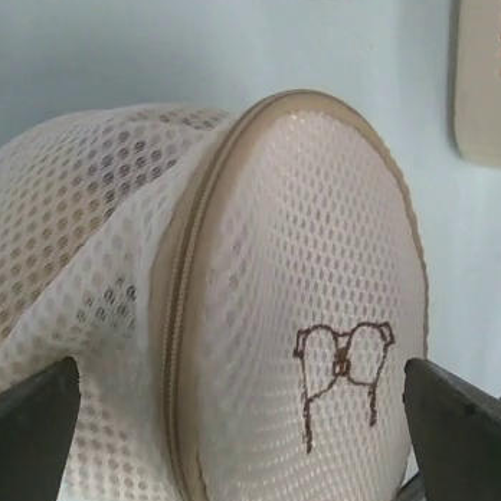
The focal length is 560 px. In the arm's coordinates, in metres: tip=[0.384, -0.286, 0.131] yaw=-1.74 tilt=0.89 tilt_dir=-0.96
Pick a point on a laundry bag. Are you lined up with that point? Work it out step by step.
Laundry bag: pixel (269, 318)
Where the gripper would land if lowered straight down: (238, 363)
Error right in the image ≈ 0.007 m
Error up in the image ≈ 0.012 m
Image right, in the arm's axes = (cos(yaw), sin(yaw)) = (cos(-1.74), sin(-1.74)) = (-0.168, -0.986)
Image up, in the arm's axes = (-sin(yaw), cos(yaw)) = (0.986, -0.168)
Move = error right × image right + error up × image up = 0.007 × (-0.168, -0.986) + 0.012 × (0.986, -0.168) = (0.011, -0.009) m
Target = tip + move = (0.384, -0.286) + (0.011, -0.009) = (0.395, -0.295) m
Length of the move = √(0.011² + (-0.009)²) = 0.014 m
Lined up (within 0.02 m)? 0.014 < 0.02, so yes
